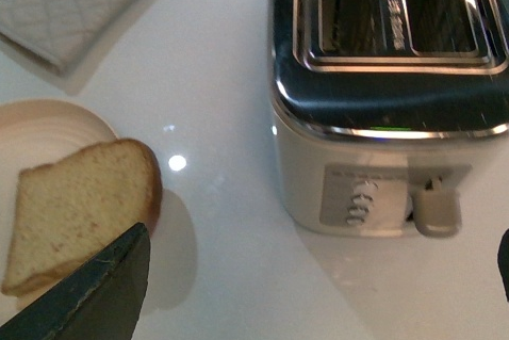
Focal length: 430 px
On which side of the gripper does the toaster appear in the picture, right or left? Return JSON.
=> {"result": "right"}
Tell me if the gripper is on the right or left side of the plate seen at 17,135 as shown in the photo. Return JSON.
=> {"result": "right"}
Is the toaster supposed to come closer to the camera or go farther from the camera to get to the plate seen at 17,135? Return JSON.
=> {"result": "farther"}
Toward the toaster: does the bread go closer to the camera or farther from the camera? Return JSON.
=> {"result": "closer"}
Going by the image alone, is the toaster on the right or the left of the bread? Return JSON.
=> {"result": "right"}
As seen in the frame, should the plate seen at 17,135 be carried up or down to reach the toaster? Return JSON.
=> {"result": "up"}
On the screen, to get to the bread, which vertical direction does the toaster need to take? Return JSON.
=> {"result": "down"}
